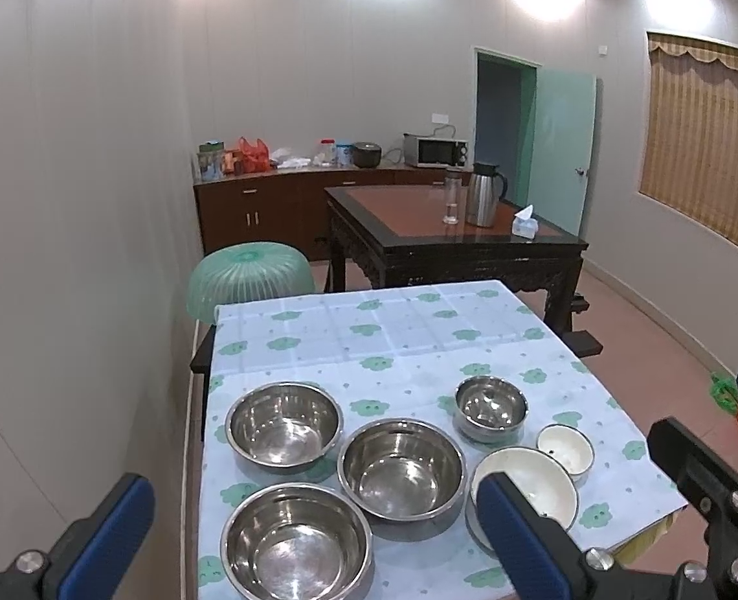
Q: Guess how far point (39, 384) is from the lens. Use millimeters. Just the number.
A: 453
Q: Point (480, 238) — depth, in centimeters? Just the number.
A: 144.2
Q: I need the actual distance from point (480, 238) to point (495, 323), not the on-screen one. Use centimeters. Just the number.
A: 58.3
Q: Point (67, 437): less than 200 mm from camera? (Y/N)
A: N
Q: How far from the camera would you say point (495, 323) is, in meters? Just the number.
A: 0.945
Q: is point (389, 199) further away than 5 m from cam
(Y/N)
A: N
